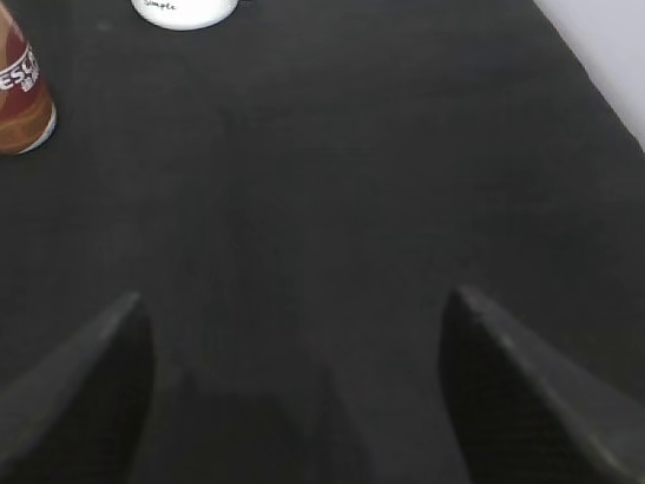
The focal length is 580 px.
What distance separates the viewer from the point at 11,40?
0.998 feet

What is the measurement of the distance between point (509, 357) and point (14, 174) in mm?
345

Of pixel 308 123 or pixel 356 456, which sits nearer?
pixel 356 456

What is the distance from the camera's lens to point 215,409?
0.903 feet

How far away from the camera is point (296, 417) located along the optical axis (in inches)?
10.80

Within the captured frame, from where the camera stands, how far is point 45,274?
0.310m

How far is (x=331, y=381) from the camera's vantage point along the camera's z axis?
0.933ft

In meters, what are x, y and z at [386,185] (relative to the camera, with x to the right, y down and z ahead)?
(0.039, -0.035, 0.356)

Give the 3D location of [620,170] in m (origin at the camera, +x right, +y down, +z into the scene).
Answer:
(0.187, -0.045, 0.370)

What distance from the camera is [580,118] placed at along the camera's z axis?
0.397 meters

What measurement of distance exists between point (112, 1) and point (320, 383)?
0.356 m

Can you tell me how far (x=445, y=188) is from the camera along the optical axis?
356mm

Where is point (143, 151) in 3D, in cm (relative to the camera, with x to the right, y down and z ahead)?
(-11.4, -5.8, 36.4)

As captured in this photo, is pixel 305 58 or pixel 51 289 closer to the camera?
pixel 51 289

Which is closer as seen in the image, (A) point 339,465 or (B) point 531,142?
(A) point 339,465

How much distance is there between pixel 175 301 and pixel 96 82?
19.1 centimetres

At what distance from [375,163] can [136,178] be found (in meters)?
0.149

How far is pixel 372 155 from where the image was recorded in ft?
1.214

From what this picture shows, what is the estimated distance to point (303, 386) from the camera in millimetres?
283

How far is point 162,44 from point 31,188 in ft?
0.506

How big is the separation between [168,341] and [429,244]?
15.2 cm
